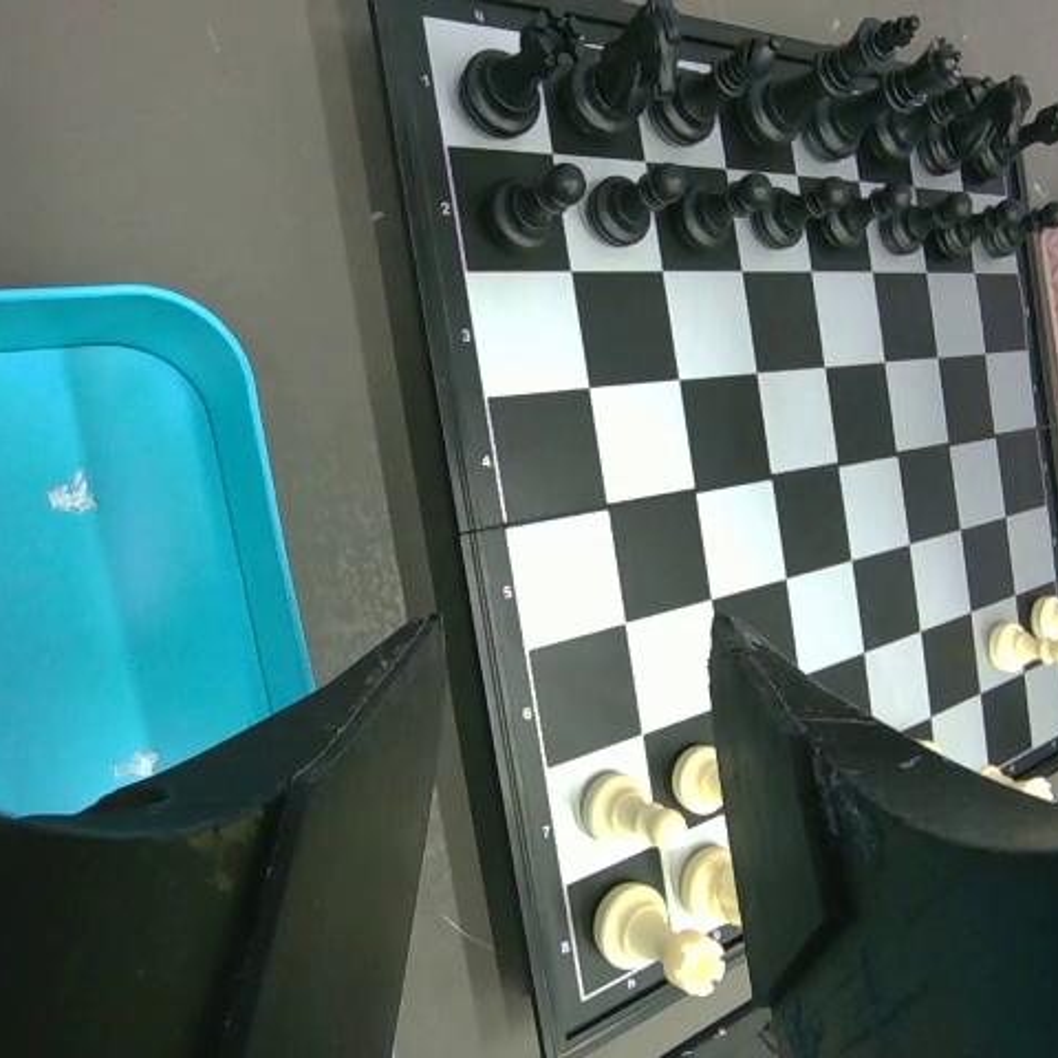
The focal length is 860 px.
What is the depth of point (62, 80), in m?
0.206
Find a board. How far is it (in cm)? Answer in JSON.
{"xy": [794, 441], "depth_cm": 30.7}
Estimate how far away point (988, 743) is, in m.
0.367
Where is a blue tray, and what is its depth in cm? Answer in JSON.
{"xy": [76, 607], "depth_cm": 20.1}
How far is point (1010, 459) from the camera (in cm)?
38.3
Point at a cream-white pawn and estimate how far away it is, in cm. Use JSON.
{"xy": [633, 931], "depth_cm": 24.7}
